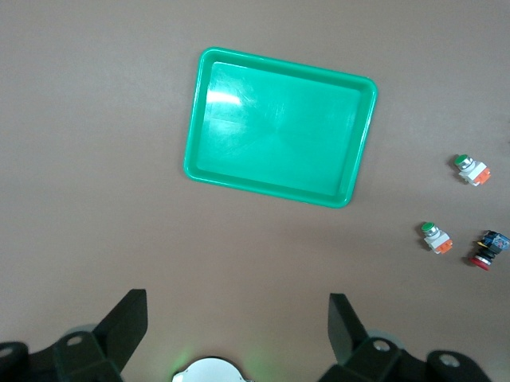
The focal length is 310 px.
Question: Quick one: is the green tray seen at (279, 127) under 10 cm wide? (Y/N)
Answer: N

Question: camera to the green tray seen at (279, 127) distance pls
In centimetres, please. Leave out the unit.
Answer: 60.9

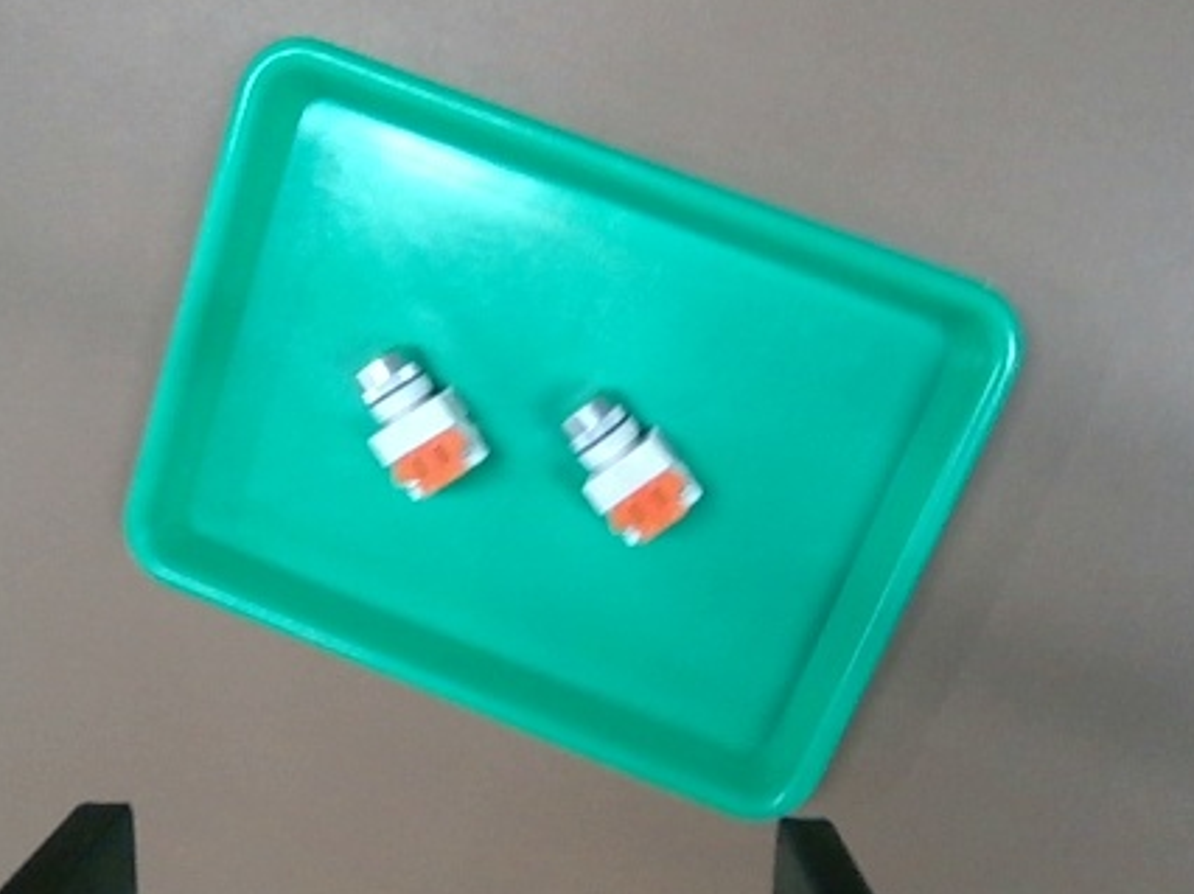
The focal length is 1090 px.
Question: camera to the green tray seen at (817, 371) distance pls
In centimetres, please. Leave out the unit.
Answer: 46.3

